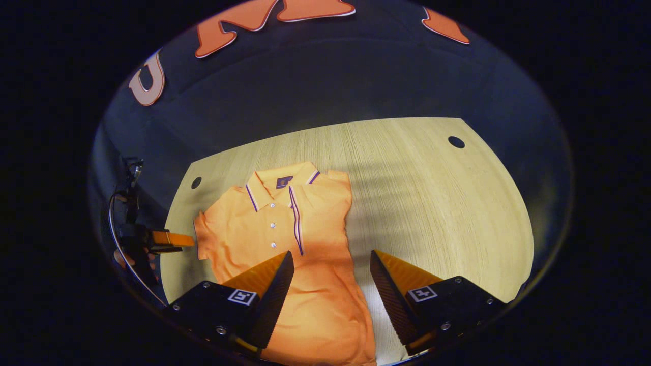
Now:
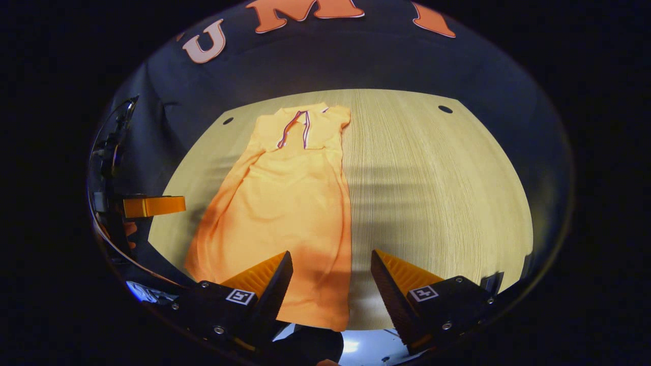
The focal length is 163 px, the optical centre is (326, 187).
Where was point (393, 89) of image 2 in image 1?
[393, 117]
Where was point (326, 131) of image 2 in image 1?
[327, 225]
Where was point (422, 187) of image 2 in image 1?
hidden
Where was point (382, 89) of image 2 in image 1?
[379, 119]
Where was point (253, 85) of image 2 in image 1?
[215, 130]
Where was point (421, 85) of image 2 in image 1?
[426, 109]
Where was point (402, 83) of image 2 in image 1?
[403, 108]
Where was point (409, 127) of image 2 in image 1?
[430, 197]
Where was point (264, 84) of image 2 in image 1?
[228, 127]
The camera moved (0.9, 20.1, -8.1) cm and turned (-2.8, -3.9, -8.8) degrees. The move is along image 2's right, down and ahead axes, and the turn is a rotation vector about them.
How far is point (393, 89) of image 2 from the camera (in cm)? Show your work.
Same point in image 1: (393, 117)
Lens distortion: too large to triangulate
Depth ≈ 48.3 cm
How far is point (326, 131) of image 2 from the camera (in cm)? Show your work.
Same point in image 1: (327, 225)
Lens distortion: too large to triangulate
Depth ≈ 34.6 cm
